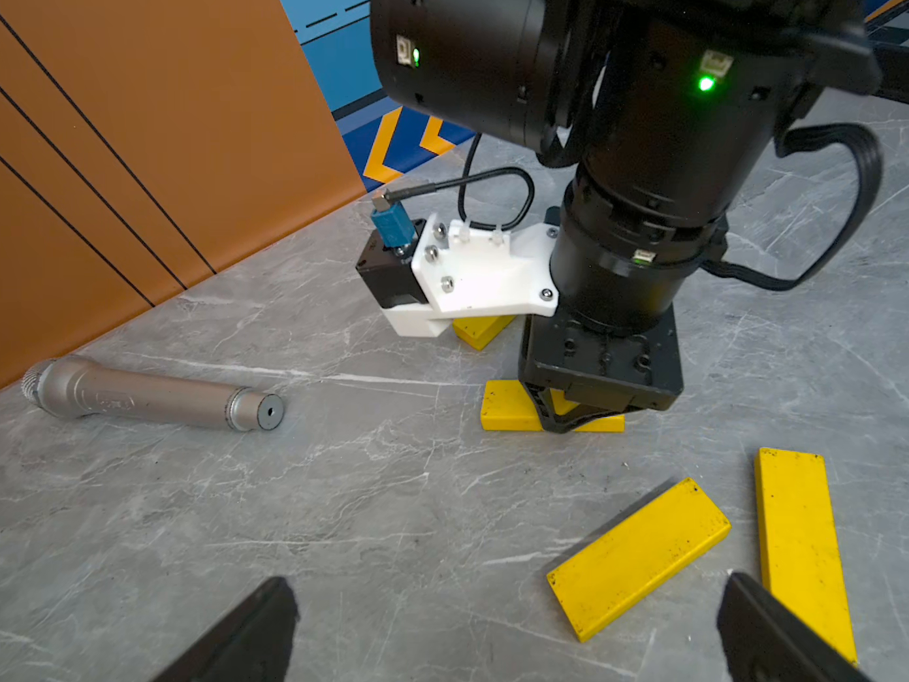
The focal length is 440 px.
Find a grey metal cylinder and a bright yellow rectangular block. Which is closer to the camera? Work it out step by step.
Grey metal cylinder: at (72, 385), depth ≈ 35.1 cm
Bright yellow rectangular block: at (677, 526), depth ≈ 22.1 cm
Compare the depths: 22.1 < 35.1
Closer: bright yellow rectangular block
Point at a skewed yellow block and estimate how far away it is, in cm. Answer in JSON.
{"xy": [477, 330], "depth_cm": 33.2}
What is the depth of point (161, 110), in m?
0.421
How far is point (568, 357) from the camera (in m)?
0.181
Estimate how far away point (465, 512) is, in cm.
26.2
